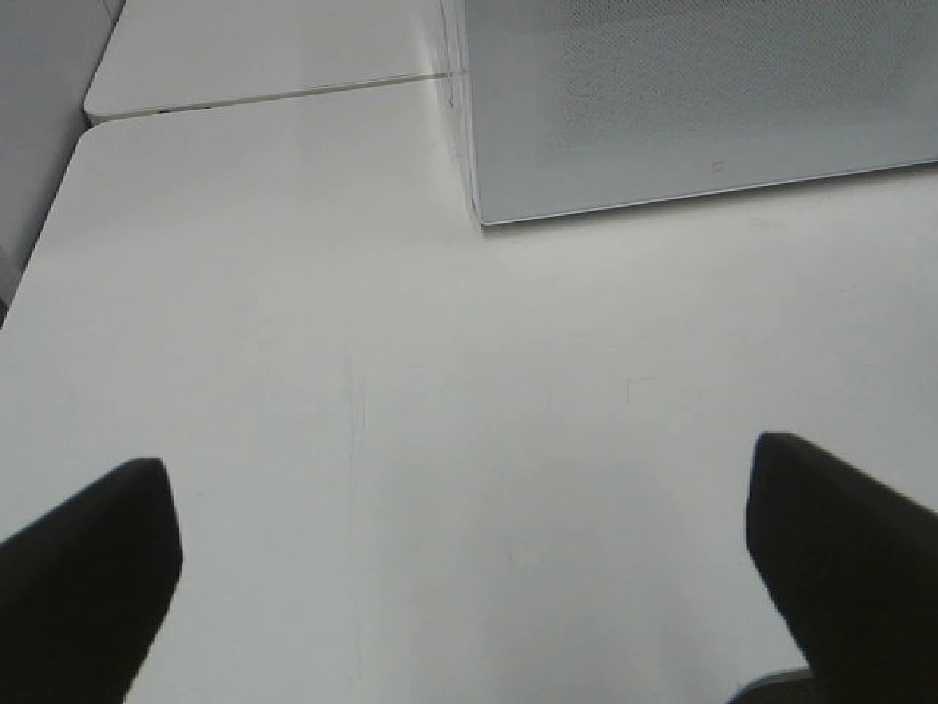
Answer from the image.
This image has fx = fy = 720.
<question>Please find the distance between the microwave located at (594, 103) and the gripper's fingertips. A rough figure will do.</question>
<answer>0.39 meters</answer>
